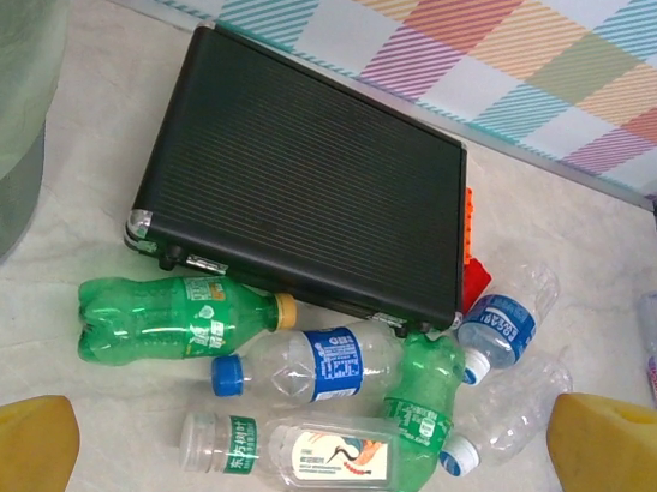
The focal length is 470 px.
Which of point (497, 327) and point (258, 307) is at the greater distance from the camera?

point (497, 327)

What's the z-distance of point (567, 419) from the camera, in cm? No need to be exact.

9 cm

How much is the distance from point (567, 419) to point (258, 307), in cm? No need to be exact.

30 cm

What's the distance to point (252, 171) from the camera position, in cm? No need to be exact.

38 cm

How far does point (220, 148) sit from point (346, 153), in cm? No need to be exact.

12 cm

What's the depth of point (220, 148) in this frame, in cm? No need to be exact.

37 cm

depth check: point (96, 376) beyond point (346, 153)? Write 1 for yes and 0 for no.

0

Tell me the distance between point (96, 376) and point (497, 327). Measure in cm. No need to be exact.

36 cm

